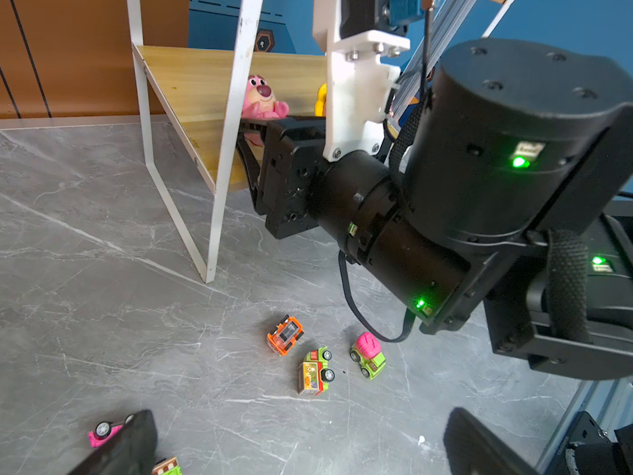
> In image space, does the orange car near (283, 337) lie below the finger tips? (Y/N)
N
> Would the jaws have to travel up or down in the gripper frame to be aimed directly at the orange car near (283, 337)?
down
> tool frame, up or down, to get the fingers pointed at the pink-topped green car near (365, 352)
down
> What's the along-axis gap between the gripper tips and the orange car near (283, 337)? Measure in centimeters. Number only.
21.6
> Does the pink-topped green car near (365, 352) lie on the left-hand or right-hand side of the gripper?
right
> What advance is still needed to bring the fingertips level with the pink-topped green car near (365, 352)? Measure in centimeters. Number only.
22.8
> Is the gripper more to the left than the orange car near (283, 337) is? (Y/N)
N
